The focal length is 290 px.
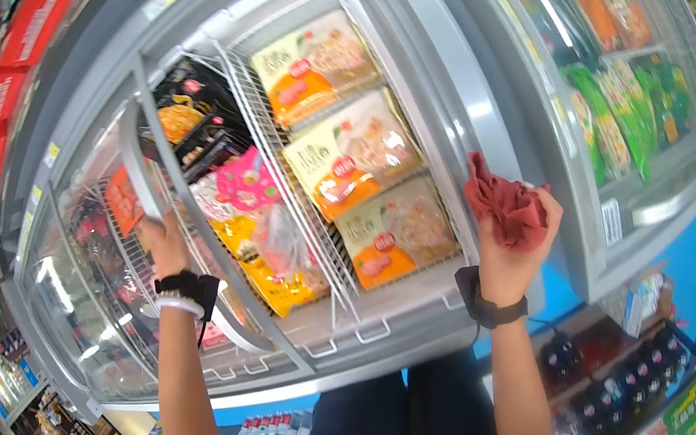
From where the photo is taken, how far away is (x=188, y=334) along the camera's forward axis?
30.4cm

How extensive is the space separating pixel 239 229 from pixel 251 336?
324mm

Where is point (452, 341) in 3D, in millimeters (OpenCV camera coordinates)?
(168, 203, 424)

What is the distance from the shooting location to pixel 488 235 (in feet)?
0.91

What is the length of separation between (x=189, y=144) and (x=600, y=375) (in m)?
1.65

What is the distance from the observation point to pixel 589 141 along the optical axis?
14.91 inches

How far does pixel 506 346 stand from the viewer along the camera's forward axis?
27.3cm

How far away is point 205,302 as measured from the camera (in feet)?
1.22

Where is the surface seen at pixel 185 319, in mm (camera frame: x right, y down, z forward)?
(-206, 123, 309)

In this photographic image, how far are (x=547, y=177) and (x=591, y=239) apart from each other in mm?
118

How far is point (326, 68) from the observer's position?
55.4 centimetres

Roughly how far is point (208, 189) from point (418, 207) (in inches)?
18.49

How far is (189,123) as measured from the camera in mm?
561

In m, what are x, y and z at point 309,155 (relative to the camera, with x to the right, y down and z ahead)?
(-0.079, -0.128, 0.591)

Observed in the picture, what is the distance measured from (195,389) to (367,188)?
481 millimetres

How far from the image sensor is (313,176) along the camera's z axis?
60.0 centimetres

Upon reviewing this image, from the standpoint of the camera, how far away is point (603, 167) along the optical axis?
416 mm

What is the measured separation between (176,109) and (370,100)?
0.41 m
